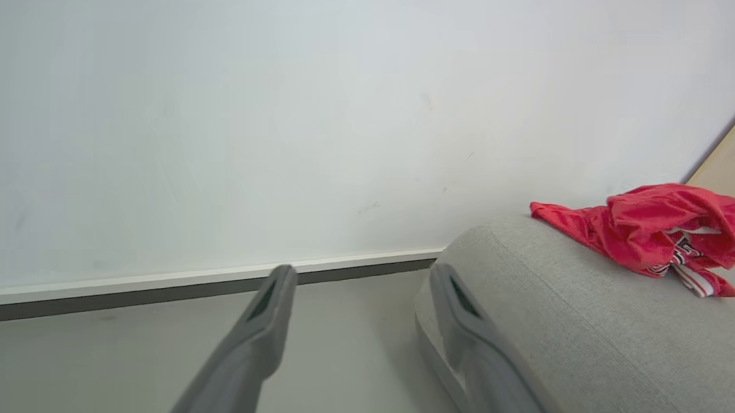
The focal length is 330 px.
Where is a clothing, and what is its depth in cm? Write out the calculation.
Pixel: (663, 230)
Edges: (630, 270), (654, 185)
Apparent size = sqrt((654 - 630)**2 + (270 - 185)**2) = 88 px
Actual size ~ 11.9 cm
Depth = focal length * actual size / apparent size = 330 * 11.9 / 88 = 44.6 cm
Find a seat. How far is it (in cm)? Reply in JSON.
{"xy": [587, 356], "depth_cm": 38.7}
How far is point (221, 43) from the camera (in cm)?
43.0
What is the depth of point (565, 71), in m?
0.70
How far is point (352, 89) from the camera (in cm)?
54.1
